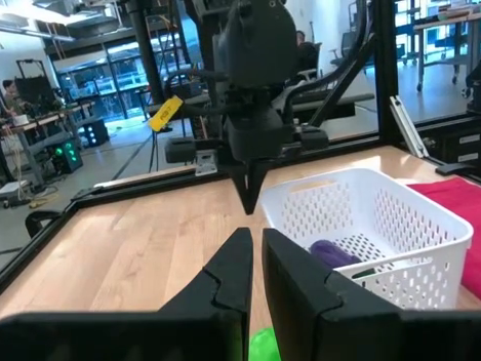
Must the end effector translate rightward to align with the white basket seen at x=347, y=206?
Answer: yes
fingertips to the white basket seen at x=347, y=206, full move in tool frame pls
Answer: 142 mm right; 113 mm down; 298 mm forward
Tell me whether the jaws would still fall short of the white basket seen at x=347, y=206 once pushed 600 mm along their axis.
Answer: no
